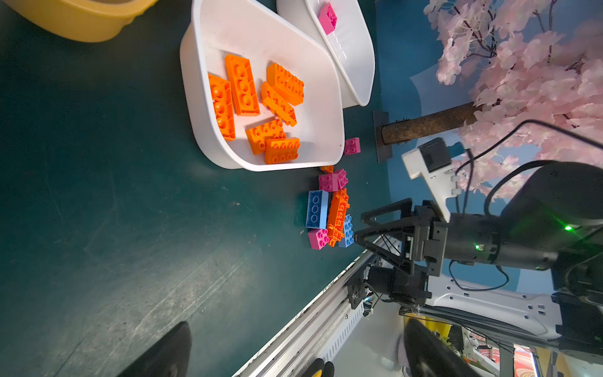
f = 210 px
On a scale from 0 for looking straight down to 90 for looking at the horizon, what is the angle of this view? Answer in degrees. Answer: 50 deg
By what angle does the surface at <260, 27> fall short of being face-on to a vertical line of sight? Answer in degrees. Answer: 83 deg
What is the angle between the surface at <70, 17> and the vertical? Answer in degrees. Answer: 12 deg
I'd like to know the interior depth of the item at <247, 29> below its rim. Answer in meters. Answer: 0.062 meters
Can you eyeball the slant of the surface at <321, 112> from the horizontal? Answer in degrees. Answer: 80 deg
